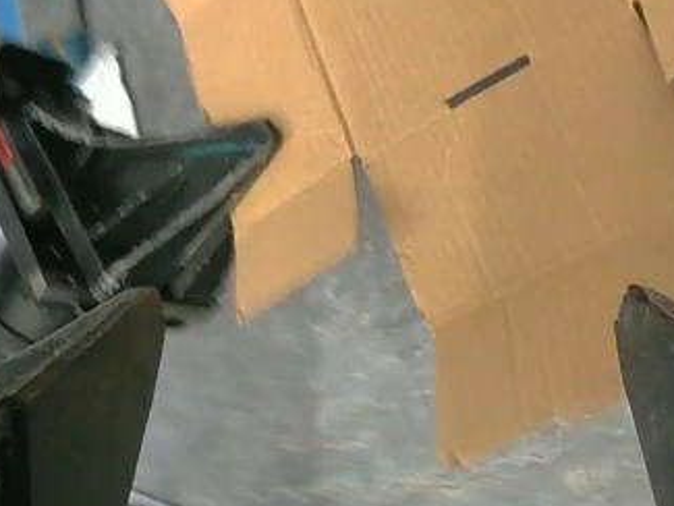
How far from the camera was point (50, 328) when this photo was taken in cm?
32.2

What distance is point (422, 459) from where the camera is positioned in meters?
0.380

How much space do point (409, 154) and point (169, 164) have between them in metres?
0.099

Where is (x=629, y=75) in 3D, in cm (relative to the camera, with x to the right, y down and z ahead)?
(8.5, -5.2, 22.9)

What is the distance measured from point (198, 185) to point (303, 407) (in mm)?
189

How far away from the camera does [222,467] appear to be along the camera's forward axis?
0.533 m

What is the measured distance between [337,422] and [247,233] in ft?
0.556

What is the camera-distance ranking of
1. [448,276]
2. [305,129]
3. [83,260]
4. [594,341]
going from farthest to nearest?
[83,260] > [305,129] > [448,276] > [594,341]

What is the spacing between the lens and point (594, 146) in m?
0.229

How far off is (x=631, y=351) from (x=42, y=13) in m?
0.528

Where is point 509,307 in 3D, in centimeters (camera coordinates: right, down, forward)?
(4.9, 1.5, 22.8)

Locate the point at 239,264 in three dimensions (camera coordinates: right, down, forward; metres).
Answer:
(-0.033, 0.004, 0.287)

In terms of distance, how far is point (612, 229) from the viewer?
221 millimetres

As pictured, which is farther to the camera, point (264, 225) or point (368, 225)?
point (368, 225)

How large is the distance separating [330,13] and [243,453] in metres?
0.310

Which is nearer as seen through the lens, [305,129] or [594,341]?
[594,341]

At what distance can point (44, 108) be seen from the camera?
0.344 m

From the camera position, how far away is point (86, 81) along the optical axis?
22.90 inches

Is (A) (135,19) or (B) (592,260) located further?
(A) (135,19)

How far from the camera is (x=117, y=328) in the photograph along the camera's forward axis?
0.429ft

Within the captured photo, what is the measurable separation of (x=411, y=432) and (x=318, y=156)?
0.162 meters

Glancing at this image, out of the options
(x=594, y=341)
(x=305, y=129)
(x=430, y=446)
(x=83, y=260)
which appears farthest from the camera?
(x=430, y=446)

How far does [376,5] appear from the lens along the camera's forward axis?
275mm
